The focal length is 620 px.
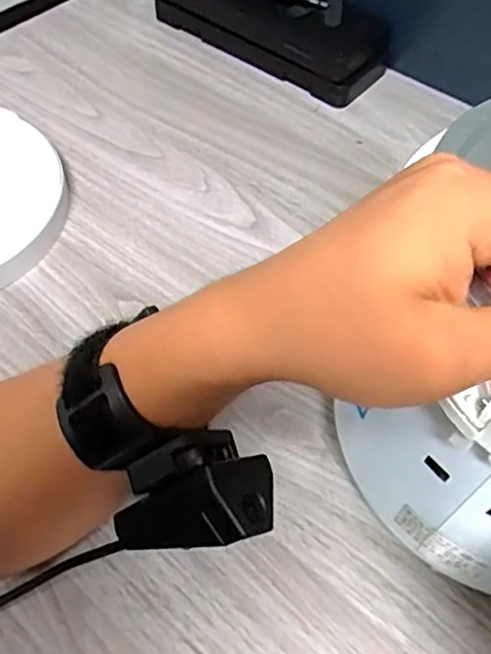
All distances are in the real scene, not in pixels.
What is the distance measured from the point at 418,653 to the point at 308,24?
511 mm

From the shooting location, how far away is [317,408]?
0.405 meters

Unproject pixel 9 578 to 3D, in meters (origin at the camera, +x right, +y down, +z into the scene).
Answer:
(-0.129, 0.137, 0.340)

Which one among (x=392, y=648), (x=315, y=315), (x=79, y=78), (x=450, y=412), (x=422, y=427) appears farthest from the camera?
(x=79, y=78)

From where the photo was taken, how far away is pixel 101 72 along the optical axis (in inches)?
23.08

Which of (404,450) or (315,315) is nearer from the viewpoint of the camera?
(315,315)

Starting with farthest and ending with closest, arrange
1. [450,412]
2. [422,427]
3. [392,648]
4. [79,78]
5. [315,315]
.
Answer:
1. [79,78]
2. [392,648]
3. [422,427]
4. [450,412]
5. [315,315]

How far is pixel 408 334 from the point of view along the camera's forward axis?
0.169m

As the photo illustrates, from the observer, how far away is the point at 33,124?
1.763 feet

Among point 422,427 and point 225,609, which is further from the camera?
point 225,609

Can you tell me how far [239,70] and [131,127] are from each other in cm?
13.4

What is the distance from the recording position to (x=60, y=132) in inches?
21.38

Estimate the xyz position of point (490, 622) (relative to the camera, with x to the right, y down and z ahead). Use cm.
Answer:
(13.0, 15.7, 33.5)

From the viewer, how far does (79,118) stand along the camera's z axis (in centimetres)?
55.7

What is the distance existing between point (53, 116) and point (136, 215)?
0.491 feet

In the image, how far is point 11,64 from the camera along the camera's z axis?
0.588 meters

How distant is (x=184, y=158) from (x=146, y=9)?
0.762 feet

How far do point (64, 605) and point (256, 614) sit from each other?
0.102 metres

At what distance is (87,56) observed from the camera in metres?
0.600

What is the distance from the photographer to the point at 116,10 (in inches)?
25.06

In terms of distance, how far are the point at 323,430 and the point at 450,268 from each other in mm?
242

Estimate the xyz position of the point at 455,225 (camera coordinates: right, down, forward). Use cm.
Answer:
(5.5, -2.7, 16.3)
